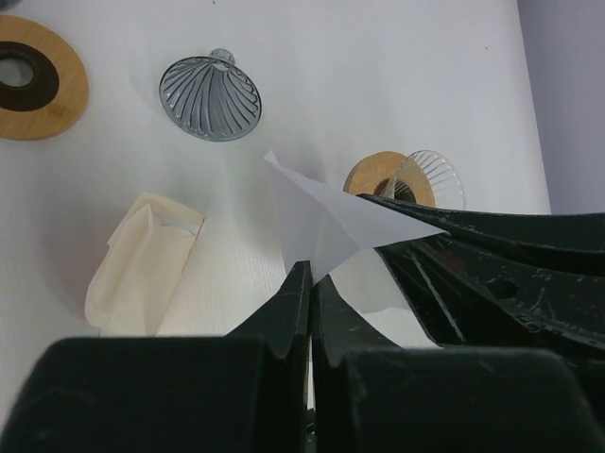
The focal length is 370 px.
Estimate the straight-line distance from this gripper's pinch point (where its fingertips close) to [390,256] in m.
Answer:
0.047

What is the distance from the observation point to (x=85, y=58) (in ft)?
1.289

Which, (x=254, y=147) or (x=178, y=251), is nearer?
(x=178, y=251)

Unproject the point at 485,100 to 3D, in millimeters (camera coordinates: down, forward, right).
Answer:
(-244, 704, 342)

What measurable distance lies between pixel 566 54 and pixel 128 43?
0.836 meters

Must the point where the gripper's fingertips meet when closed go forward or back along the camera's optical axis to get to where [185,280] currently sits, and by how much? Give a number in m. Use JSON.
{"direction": "forward", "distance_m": 0.276}

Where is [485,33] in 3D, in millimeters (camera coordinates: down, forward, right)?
(-383, 721, 352)

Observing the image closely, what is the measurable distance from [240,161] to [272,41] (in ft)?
0.582

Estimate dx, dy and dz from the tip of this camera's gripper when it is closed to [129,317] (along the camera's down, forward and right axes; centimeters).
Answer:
(7.5, 23.2, -18.6)

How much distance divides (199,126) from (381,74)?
31.3cm

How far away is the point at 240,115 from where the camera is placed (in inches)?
18.48

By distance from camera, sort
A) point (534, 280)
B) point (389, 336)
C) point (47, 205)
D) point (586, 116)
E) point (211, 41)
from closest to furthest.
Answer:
1. point (534, 280)
2. point (47, 205)
3. point (211, 41)
4. point (389, 336)
5. point (586, 116)

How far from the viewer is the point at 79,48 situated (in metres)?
0.391

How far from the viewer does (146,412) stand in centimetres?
3.0

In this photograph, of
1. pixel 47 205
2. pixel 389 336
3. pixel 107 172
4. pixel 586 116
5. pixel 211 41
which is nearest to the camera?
pixel 47 205

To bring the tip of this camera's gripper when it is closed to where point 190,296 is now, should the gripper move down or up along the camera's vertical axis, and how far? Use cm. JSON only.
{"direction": "down", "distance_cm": 6.1}

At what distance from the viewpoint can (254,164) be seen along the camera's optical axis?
1.557 feet

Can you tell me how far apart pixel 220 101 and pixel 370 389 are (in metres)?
0.474

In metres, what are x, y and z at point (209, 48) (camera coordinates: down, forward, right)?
(-0.224, 0.459, -0.123)

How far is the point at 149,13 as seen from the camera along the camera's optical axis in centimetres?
42.8

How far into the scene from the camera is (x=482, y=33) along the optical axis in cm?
71.7

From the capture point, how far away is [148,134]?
41.8 centimetres

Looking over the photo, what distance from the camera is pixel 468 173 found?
2.180ft

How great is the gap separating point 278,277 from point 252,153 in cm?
16.4

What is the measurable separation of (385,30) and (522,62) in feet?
1.228

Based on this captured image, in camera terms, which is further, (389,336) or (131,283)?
(389,336)

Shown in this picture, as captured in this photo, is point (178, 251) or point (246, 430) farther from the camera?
point (178, 251)
